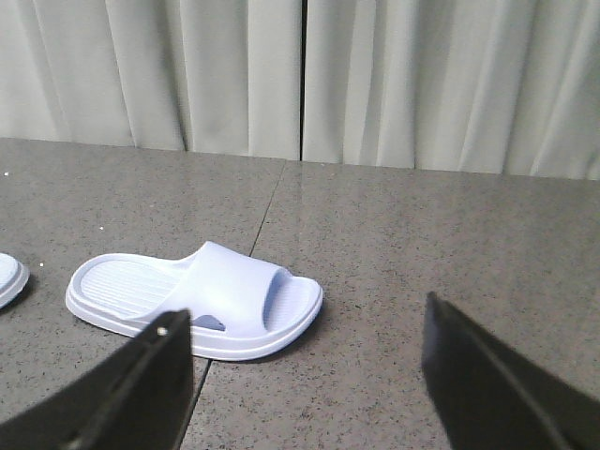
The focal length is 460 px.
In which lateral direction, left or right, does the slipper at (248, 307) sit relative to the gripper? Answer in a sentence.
Horizontally, the slipper at (248, 307) is offset from the gripper to the left.
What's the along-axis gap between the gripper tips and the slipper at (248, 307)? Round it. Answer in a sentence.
To be level with the slipper at (248, 307), the gripper must still advance 0.25 m.
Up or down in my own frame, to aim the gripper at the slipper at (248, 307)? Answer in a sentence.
In the tool frame, pointing straight at the slipper at (248, 307) requires the gripper to move down.
